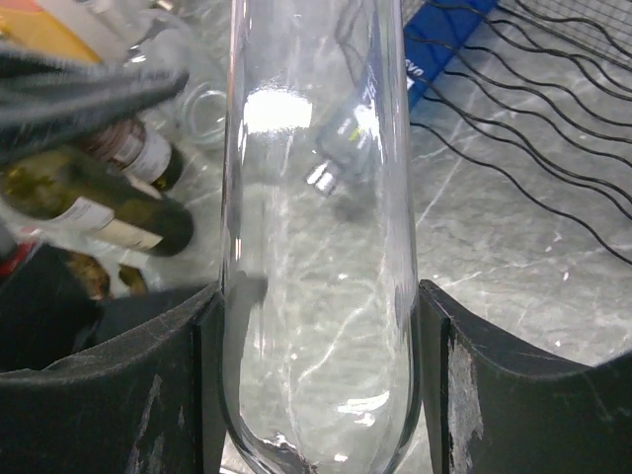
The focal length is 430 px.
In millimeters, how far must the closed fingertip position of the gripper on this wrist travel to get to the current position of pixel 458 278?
327

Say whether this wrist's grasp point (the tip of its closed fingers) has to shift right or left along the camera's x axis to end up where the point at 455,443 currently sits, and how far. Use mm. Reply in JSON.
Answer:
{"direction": "right", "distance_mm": 26}

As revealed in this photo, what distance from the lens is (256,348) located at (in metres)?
0.13

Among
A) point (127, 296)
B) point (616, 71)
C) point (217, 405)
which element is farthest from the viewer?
point (616, 71)

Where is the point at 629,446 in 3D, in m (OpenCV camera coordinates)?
(0.031, 0.021, 0.040)

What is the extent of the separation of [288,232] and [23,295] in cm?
10.2

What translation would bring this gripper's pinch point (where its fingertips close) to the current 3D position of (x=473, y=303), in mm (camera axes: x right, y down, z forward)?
(157, 51, 282)

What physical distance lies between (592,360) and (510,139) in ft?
0.80

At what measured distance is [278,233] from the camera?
13.8 cm

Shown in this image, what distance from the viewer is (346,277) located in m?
0.14

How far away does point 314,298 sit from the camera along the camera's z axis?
0.13 metres

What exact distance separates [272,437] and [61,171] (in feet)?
1.08

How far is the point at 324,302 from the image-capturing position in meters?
0.13

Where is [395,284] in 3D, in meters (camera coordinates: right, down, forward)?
(0.026, 0.015, 0.136)

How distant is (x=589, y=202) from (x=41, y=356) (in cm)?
46.9

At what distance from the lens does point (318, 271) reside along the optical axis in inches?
5.35

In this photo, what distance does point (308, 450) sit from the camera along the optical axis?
0.402ft

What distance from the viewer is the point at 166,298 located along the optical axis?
7.62 inches

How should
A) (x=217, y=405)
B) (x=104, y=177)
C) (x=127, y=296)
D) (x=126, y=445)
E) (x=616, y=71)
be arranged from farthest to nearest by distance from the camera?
1. (x=616, y=71)
2. (x=104, y=177)
3. (x=127, y=296)
4. (x=217, y=405)
5. (x=126, y=445)

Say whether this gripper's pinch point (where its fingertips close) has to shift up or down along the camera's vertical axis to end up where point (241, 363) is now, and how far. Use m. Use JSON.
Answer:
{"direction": "down", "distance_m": 0.020}

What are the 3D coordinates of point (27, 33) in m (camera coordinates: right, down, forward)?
(-0.325, -0.230, 0.502)

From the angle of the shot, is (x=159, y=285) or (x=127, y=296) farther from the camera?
(x=159, y=285)

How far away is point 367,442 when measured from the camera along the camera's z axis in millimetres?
122

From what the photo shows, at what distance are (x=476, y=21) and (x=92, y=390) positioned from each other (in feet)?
1.61

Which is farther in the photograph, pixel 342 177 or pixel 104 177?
pixel 104 177

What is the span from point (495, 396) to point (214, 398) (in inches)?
3.09

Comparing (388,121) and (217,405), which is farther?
(388,121)
